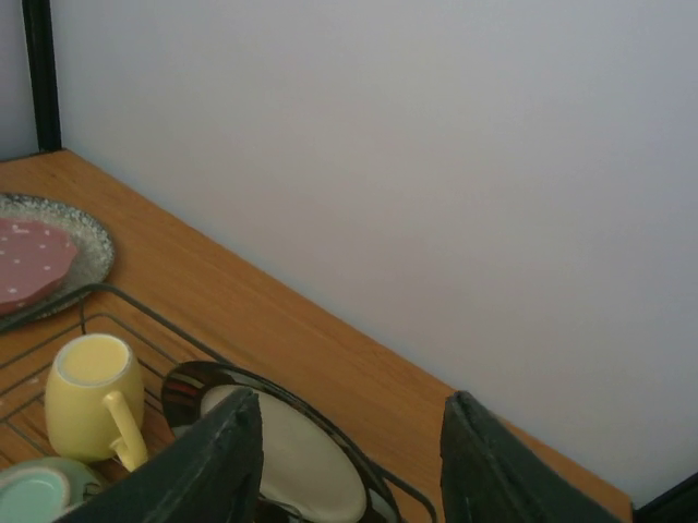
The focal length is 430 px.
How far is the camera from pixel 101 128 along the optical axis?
2.494ft

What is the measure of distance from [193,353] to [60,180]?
1.449 ft

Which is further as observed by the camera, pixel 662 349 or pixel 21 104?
pixel 21 104

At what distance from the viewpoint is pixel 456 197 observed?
525 mm

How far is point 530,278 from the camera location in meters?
0.524

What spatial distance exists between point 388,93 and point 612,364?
1.413 ft

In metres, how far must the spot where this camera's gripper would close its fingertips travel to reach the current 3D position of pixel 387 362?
0.557

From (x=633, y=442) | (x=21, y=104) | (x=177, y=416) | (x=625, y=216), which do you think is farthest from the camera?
(x=21, y=104)

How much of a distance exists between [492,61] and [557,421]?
47.6 centimetres

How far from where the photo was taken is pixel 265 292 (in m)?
0.674

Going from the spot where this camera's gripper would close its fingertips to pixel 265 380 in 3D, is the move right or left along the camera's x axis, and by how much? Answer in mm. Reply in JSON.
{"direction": "left", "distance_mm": 58}

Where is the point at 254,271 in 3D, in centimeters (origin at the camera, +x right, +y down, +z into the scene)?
(-15.5, 2.0, 70.6)

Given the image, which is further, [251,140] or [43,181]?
[43,181]

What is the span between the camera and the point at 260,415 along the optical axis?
0.252ft

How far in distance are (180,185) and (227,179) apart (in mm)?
109

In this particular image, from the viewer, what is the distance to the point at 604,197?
45.3 centimetres

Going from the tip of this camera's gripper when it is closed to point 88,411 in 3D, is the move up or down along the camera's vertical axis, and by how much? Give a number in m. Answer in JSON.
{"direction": "down", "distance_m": 0.094}

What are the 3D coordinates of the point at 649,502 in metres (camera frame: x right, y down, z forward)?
(0.408, 0.330, 0.573)

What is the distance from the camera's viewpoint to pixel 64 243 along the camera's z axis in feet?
1.951

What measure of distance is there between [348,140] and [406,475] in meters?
0.421

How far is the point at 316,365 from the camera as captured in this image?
0.591m

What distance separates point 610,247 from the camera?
47.0 centimetres

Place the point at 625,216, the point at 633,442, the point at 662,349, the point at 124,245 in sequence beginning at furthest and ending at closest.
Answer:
the point at 124,245, the point at 633,442, the point at 662,349, the point at 625,216

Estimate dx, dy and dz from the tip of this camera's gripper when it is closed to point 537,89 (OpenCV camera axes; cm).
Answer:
(19.5, -20.9, 34.5)

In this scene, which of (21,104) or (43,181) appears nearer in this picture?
(43,181)

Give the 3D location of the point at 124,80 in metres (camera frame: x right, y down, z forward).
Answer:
(-0.365, -0.293, 0.689)

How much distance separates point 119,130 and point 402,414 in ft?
2.187
